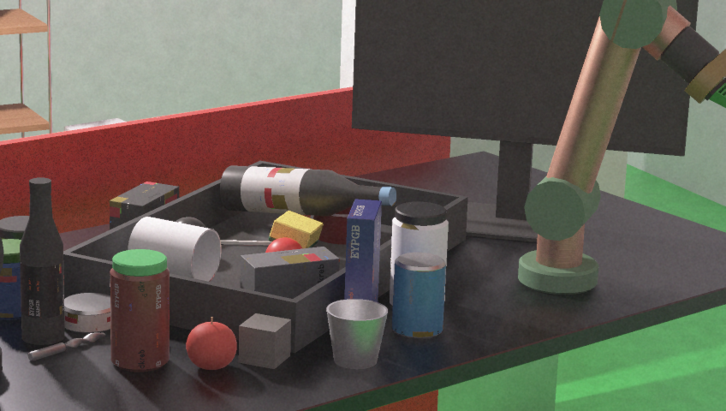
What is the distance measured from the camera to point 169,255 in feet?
8.999

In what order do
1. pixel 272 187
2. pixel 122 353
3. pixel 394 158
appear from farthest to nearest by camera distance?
pixel 394 158, pixel 272 187, pixel 122 353

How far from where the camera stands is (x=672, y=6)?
2729 mm

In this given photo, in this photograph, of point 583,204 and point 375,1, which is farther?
point 375,1

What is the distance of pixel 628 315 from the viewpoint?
107.93 inches

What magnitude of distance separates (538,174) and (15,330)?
4.008 ft

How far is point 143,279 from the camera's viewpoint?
242.3cm

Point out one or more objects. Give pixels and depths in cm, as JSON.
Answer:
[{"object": "sponge", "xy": [296, 229], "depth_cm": 285.4}]

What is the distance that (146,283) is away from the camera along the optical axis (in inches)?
95.46

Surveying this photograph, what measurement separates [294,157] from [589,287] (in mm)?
813

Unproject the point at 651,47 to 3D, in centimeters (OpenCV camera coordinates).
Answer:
(42.9, -23.5, 270.1)

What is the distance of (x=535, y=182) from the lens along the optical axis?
11.165 ft

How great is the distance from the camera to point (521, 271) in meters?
2.849

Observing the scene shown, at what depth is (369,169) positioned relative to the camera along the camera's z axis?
3.576 metres

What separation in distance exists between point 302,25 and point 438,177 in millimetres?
3378

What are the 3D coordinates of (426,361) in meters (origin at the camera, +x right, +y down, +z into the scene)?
(0.089, 0.218, 2.536)

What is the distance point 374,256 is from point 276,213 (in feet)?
1.993

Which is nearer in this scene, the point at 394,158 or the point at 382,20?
the point at 382,20
